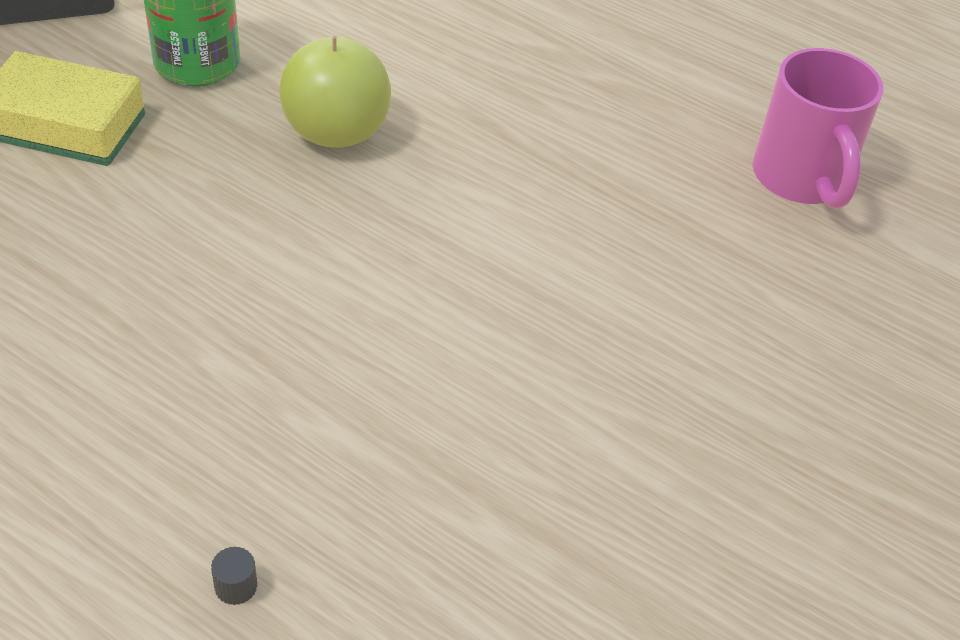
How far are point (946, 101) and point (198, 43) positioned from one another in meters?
0.534

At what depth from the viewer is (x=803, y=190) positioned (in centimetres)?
83.4

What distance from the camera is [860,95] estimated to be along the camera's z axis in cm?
83.2

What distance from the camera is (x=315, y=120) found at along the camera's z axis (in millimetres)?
807

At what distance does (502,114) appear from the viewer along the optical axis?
0.883 meters

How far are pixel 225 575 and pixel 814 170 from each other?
45.5cm

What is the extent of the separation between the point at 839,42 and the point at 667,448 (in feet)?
1.400

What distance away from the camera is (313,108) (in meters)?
0.803

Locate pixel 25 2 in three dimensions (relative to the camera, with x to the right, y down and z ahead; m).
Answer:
(-0.322, -0.225, 0.902)

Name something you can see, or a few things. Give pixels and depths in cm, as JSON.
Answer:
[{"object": "sponge", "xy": [67, 108], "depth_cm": 80.8}]

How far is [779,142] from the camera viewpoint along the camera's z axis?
82.1 cm

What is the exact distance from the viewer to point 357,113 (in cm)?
80.7

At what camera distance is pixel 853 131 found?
2.624 ft

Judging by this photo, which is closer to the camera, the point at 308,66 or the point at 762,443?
the point at 762,443

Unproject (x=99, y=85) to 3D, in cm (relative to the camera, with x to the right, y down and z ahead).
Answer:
(-24.7, -15.2, 82.6)

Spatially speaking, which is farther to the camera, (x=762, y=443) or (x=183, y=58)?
(x=183, y=58)

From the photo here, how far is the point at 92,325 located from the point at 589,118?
0.366 meters

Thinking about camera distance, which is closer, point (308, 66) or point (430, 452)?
point (430, 452)
